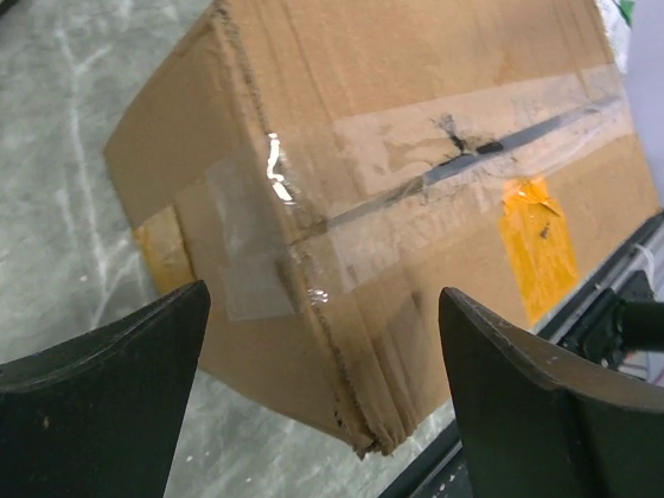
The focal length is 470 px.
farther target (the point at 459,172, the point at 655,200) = point at 655,200
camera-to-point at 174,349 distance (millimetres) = 122
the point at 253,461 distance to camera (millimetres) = 310
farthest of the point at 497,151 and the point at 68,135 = point at 68,135
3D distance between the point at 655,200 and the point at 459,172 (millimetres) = 179
